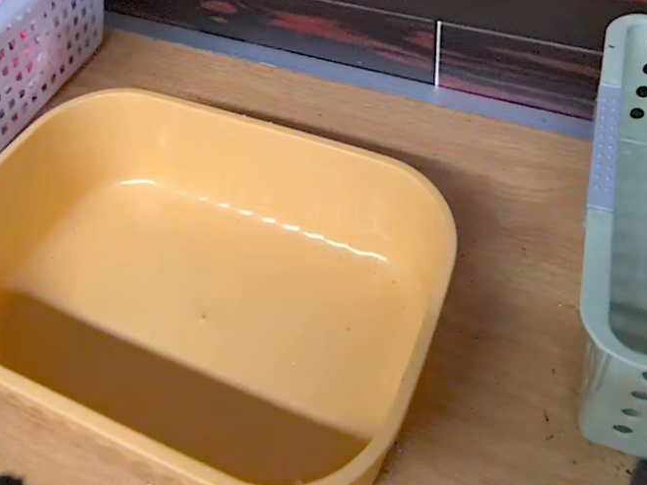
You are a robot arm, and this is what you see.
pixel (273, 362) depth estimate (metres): 0.34
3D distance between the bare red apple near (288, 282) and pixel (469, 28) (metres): not in this picture
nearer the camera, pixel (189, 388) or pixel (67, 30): pixel (189, 388)
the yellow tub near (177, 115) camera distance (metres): 0.37
